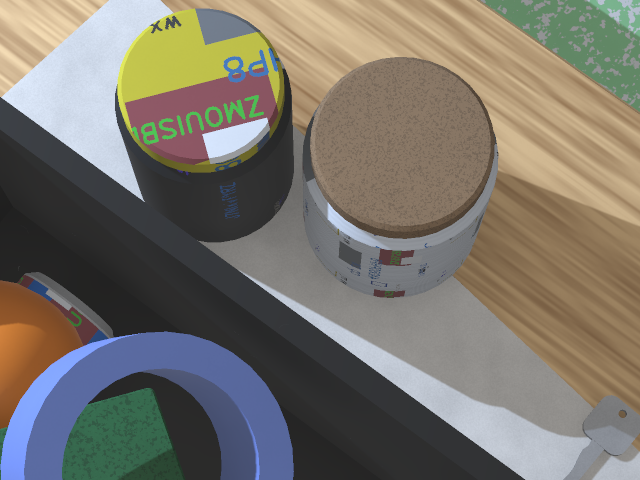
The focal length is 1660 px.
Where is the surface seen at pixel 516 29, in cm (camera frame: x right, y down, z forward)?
(10.1, -10.8, 85.3)

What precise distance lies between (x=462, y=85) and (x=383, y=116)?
37 millimetres

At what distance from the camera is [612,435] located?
0.793 m

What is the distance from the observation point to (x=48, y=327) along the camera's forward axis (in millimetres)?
688

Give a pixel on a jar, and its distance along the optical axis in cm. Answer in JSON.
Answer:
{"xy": [397, 176], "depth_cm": 71.1}

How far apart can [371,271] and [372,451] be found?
0.085 metres

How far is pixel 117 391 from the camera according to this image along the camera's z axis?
0.798 m

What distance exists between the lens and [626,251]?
32.33 inches

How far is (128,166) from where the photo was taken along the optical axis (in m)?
0.831

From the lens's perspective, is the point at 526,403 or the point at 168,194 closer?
the point at 168,194

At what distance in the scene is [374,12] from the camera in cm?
85.5

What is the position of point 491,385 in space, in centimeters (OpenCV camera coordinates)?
(8.3, 7.0, 80.2)

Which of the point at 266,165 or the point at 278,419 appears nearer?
the point at 278,419

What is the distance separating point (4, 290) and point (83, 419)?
0.065 m

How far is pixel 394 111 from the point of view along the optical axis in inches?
28.32

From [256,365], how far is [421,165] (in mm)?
117

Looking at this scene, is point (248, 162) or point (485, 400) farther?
point (485, 400)

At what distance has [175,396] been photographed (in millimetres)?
797
